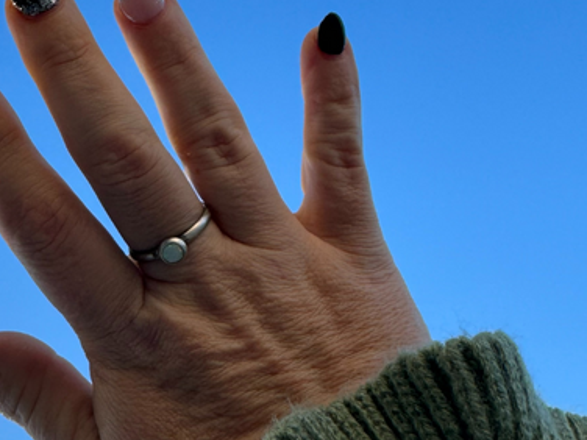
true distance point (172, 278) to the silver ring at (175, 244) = 0.8 cm
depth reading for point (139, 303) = 29.1 cm
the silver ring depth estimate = 29.2 cm
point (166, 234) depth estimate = 29.4 cm
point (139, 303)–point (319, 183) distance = 5.9 cm
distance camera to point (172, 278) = 29.4 cm
